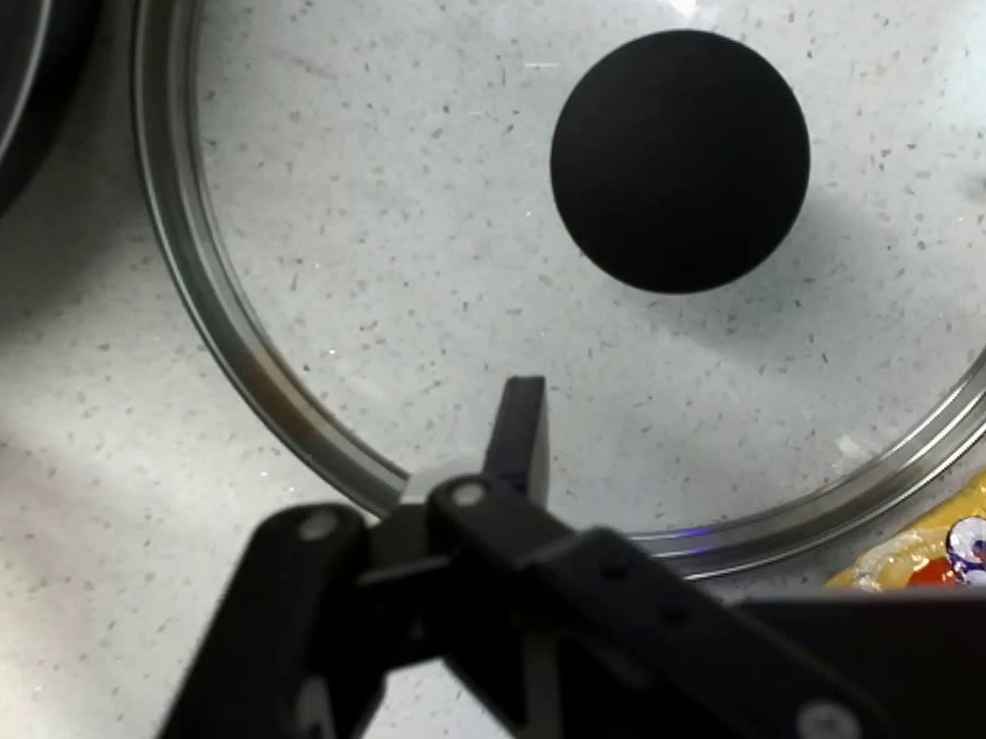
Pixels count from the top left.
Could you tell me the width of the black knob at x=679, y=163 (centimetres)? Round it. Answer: 6cm
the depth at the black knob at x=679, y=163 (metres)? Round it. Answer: 0.18m
